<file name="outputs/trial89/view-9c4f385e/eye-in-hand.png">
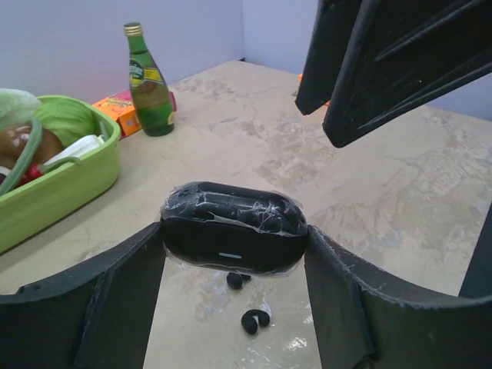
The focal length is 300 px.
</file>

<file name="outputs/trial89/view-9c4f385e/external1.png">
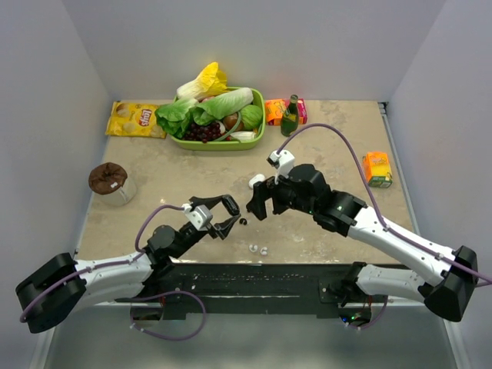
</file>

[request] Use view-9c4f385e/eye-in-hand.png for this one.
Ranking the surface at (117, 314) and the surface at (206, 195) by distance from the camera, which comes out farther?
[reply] The surface at (206, 195).
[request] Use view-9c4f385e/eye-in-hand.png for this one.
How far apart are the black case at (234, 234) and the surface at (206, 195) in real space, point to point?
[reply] 2.0 cm.
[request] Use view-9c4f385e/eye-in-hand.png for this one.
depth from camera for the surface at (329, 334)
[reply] 10.8 cm.
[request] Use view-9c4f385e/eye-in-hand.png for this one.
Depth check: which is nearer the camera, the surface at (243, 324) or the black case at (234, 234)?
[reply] The black case at (234, 234).
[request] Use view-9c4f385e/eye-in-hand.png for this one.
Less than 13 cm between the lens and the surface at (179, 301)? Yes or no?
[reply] No.
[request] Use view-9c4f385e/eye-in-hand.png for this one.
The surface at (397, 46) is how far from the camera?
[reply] 10.9 cm.
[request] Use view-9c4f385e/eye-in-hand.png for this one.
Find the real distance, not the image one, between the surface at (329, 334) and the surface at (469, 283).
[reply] 28.3 cm.
